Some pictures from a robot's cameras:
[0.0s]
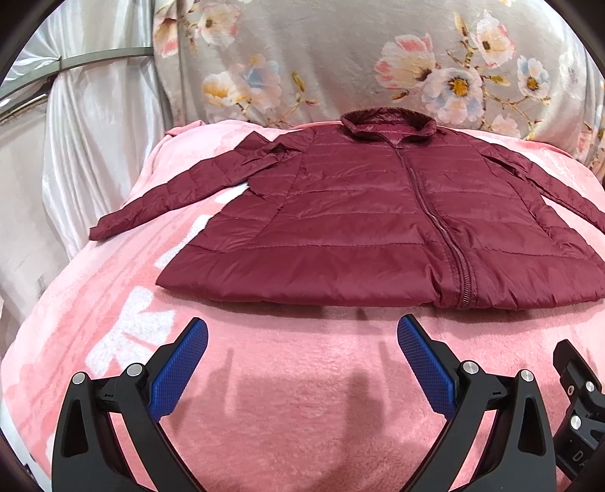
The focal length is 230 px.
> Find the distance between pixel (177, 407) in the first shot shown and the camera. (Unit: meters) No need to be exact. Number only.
0.12
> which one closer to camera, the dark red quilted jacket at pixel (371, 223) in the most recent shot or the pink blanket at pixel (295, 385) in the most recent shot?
pink blanket
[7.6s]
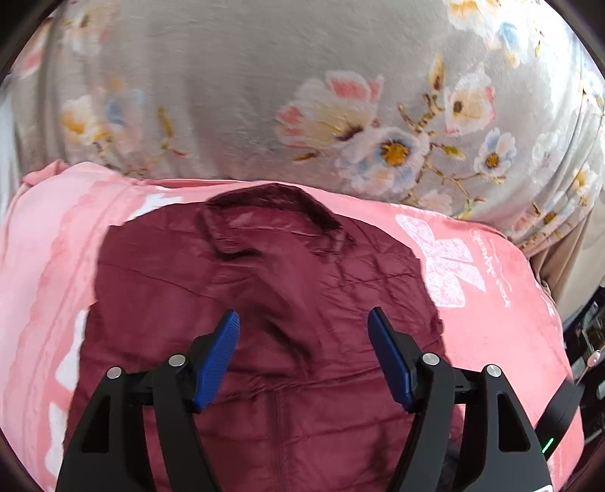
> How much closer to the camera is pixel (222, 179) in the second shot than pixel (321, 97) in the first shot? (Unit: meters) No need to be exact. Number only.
0.08
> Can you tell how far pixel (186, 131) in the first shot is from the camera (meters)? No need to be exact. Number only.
0.59
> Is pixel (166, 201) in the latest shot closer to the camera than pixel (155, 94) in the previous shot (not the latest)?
Yes.
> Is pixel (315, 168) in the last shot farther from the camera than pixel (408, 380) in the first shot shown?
Yes.
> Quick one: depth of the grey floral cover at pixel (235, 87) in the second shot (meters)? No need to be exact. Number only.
0.30
